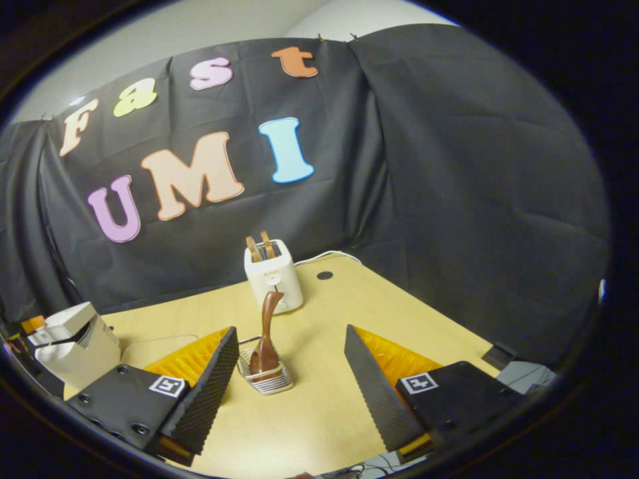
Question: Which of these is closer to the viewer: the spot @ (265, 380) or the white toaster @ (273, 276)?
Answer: spot @ (265, 380)

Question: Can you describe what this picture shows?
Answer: A two-jawed gripper reaches over a pale wooden table holding a white toaster, a brown utensil in a small rack and a white appliance, with colourful letters spelling "Fast UMI" on a black curtain behind.

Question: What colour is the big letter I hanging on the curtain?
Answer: Light blue

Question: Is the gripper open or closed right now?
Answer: Open

